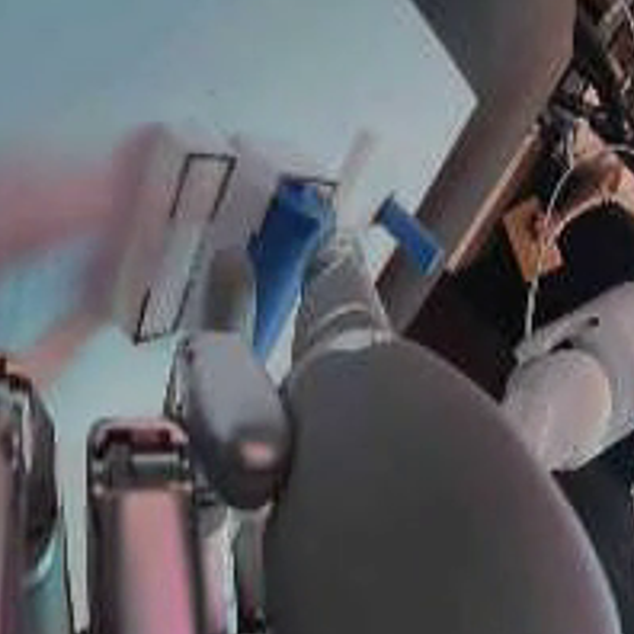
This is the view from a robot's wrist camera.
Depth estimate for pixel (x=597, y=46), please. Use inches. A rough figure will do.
22 inches
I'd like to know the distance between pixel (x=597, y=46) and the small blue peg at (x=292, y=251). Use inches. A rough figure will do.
28 inches
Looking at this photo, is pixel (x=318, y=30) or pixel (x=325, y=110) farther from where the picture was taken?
pixel (x=325, y=110)
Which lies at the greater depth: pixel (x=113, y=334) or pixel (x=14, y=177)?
pixel (x=113, y=334)
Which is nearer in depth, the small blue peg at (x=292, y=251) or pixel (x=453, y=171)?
the small blue peg at (x=292, y=251)
